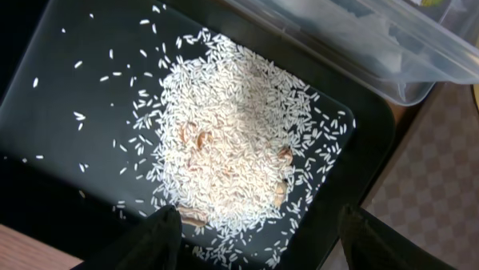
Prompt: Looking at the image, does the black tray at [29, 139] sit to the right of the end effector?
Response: nope

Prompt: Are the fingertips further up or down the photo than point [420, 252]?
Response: up

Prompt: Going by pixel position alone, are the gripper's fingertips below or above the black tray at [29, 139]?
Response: below

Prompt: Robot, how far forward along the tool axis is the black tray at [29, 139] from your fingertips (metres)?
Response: 0.10

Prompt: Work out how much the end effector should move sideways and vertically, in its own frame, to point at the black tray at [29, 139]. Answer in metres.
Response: 0.17 left, then 0.02 down

